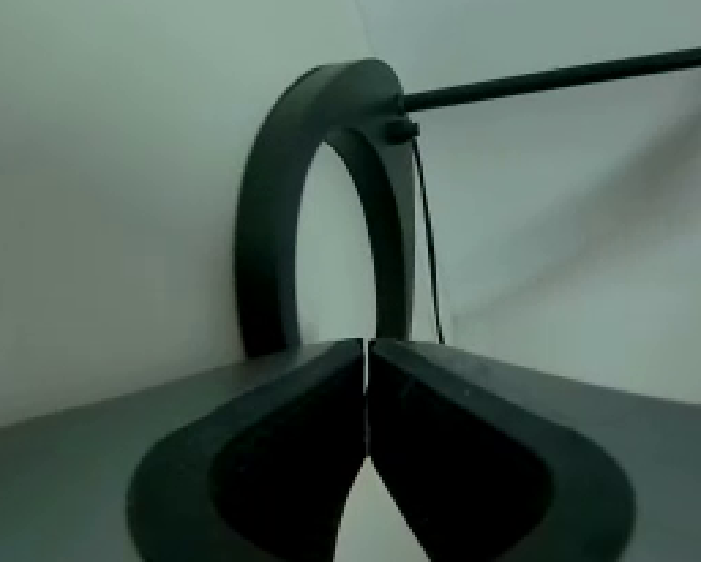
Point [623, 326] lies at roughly 16.3 in from the camera.
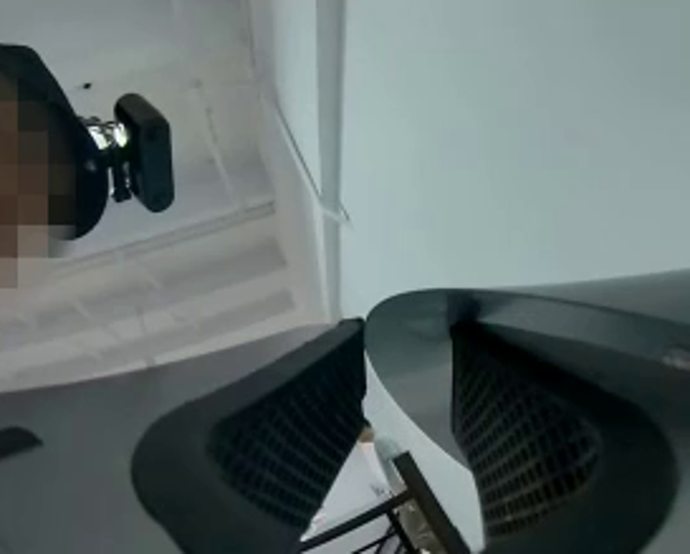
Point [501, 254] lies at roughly 21.3 in from the camera.
